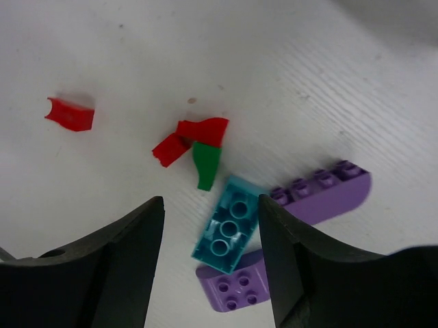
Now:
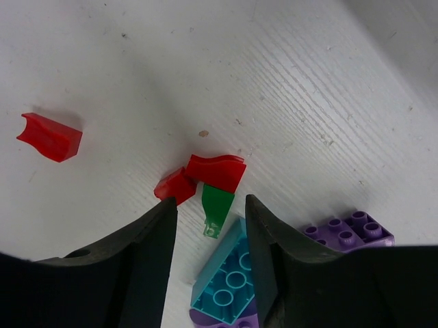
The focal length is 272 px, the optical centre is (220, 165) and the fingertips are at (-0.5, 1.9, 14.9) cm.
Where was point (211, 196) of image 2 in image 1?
[200, 152]
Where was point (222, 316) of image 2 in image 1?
[220, 265]
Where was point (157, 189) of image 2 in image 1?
[156, 151]
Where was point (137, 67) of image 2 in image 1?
[133, 50]
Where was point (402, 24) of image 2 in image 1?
out of view
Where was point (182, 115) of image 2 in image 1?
[172, 86]
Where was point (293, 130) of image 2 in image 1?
[271, 89]
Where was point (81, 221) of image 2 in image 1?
[97, 185]
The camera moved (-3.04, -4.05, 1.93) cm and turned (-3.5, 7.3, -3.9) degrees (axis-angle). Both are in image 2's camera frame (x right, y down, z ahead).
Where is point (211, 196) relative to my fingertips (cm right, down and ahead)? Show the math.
Same point in image 1: (200, 152)
Lens distortion: small
With the camera's turn undone = (200, 152) rotated by (3.5, -7.3, 3.9) degrees = (166, 132)
Disparity in y = 132 - 196 = -64 px
Pixels from centre = 132 - 165 = -33 px
Depth = (focal length × move down - pixels from centre × move ahead) / disparity = (272 × (-4.05) - (-33) × 1.93) / (-64) = (-1101.6 - (-63.69)) / (-64) = -1037.91 / (-64) = 16.2 cm
Right of the camera = (x - centre x) × depth / focal length = (211 - 220) × 16.2 / 272 = -0.5 cm
Down from the camera = (y - centre y) × depth / focal length = (196 - 165) × 16.2 / 272 = 1.8 cm
Offset = (right, down, depth) - fingertips = (-0.5, 1.8, 16.2) - (-0.5, 1.9, 14.9) = (0.0, -0.1, 1.3) cm
Is that point where the fingertips would close? maybe
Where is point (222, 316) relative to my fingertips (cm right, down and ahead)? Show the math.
Same point in image 1: (220, 265)
Lens distortion: small
With the camera's turn undone = (220, 265) rotated by (3.5, -7.3, 3.9) degrees = (179, 246)
Disparity in y = 246 - 316 = -70 px
Pixels from centre = 246 - 165 = 81 px
Depth = (focal length × move down - pixels from centre × move ahead) / disparity = (272 × (-4.05) - 81 × 1.93) / (-70) = (-1101.6 - 156.33) / (-70) = -1257.93 / (-70) = 18.0 cm
Right of the camera = (x - centre x) × depth / focal length = (222 - 220) × 18.0 / 272 = 0.1 cm
Down from the camera = (y - centre y) × depth / focal length = (316 - 165) × 18.0 / 272 = 10.0 cm
Offset = (right, down, depth) - fingertips = (0.1, 10.0, 18.0) - (-0.5, 1.9, 14.9) = (0.6, 8.1, 3.1) cm
Is that point where the fingertips would close? no
